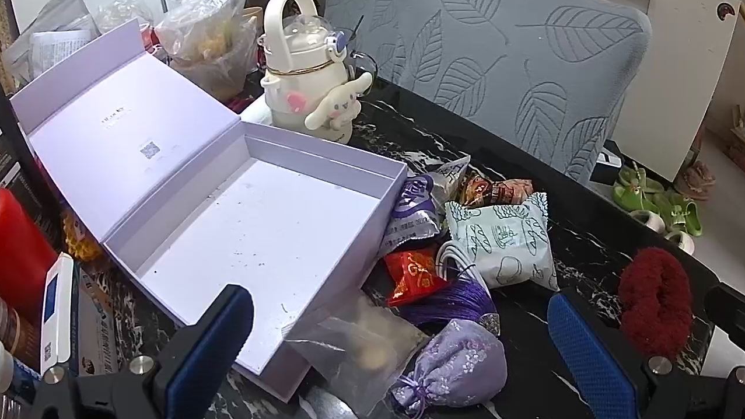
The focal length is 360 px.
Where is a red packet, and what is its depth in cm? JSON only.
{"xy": [413, 269], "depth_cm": 26.8}
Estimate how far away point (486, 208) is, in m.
0.291
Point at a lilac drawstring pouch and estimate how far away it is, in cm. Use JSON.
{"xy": [461, 370], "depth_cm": 20.2}
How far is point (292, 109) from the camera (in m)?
0.353
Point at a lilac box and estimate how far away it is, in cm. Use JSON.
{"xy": [199, 198], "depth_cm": 36.1}
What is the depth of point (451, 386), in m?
0.198
